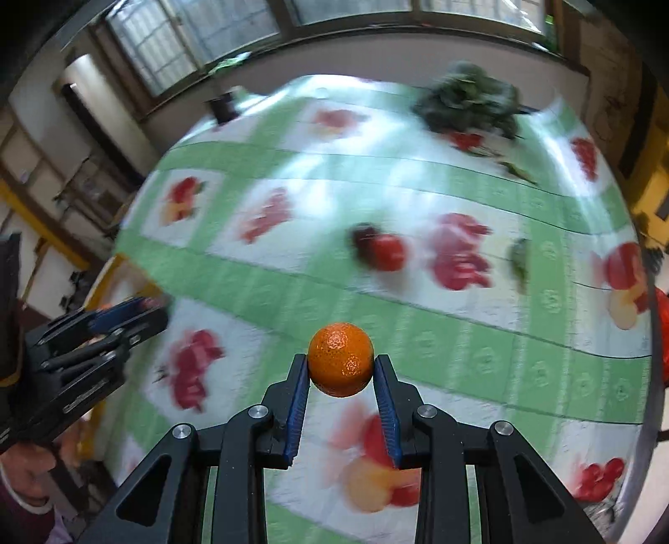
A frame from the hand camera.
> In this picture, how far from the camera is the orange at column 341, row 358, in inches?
About 4.3 inches
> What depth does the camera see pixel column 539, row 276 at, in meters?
About 0.184 meters
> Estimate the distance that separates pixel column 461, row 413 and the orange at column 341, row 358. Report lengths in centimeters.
About 11.7 centimeters
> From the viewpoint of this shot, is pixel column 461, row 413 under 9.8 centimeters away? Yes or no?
No
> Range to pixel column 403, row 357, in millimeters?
About 189 millimeters
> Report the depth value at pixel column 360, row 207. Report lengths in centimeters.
About 26.5 centimeters
